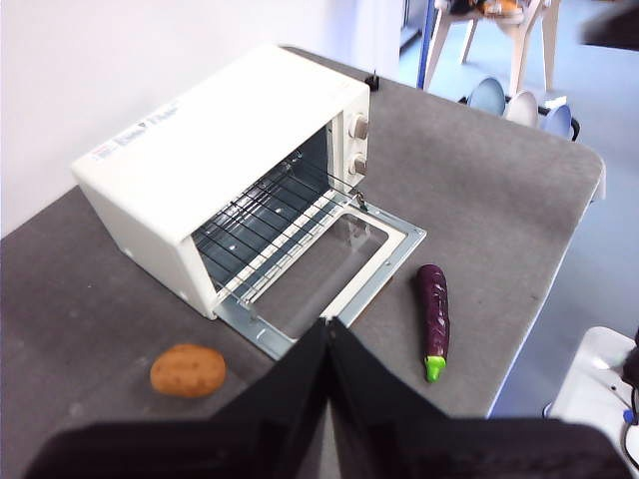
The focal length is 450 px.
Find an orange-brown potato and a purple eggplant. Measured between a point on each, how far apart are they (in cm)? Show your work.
Orange-brown potato: pixel (188, 371), depth ~ 55.2 cm
Purple eggplant: pixel (432, 318), depth ~ 60.5 cm
Difference across the image ~ 31.4 cm
Depth difference = 60.5 - 55.2 = 5.3 cm
Straight-line distance = sqrt(difference across the image**2 + depth difference**2) = sqrt(31.4**2 + 5.3**2) = 31.8 cm
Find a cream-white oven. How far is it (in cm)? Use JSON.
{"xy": [216, 160], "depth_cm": 55.2}
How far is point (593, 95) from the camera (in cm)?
219.9
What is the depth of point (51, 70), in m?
0.708
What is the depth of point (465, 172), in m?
0.818
